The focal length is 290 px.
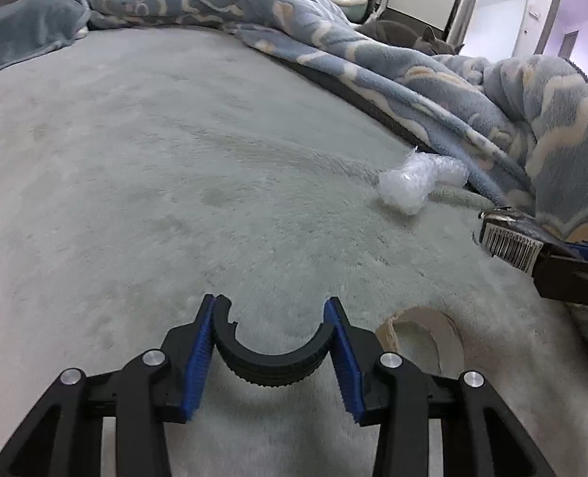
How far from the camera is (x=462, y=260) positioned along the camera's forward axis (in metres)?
0.208

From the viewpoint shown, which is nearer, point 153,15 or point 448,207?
point 448,207

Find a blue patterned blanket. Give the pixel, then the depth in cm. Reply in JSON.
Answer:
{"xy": [487, 105], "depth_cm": 28.8}

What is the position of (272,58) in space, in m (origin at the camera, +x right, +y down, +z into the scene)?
(-0.034, -0.329, 0.462)

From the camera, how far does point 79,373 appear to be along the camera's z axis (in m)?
0.061

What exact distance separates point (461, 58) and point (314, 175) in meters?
0.410

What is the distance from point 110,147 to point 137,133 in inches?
1.21

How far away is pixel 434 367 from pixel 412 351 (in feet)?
0.058

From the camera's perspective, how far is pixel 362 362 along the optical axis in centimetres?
8.2

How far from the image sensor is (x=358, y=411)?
0.222 ft

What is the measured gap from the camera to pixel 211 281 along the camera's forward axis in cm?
14.9

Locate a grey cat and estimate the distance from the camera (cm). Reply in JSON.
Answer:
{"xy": [409, 38], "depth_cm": 54.6}

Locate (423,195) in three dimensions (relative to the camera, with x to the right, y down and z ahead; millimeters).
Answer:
(102, -33, 213)

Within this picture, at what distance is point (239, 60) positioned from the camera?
42.0cm

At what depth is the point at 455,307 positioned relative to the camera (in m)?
0.175

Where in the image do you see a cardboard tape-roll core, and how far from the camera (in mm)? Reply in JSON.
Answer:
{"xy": [426, 333], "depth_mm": 156}

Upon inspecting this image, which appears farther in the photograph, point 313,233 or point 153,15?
point 153,15

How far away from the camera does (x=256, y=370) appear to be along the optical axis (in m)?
0.090

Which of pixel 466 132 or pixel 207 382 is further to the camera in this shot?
pixel 466 132

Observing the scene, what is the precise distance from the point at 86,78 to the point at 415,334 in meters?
0.472
